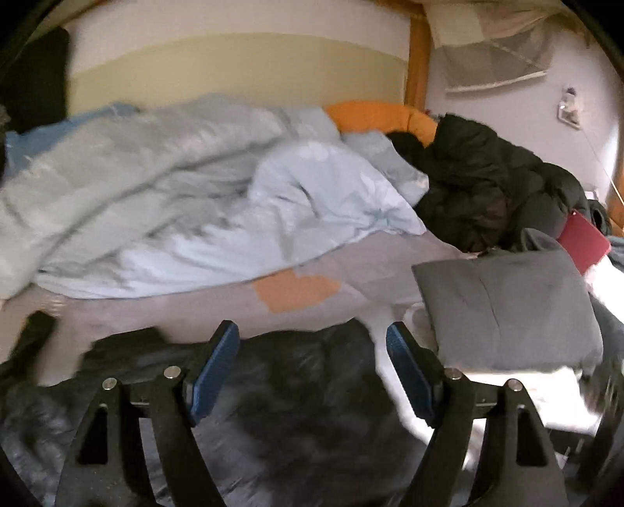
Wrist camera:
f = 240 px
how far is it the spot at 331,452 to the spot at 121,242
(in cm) 47.8 centimetres
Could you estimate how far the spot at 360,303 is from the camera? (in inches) 13.7 inches
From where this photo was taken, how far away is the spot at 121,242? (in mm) 358 millimetres
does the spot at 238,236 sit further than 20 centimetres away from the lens yep
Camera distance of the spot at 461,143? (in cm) 45.0 centimetres
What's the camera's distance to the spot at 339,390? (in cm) 19.3 centimetres
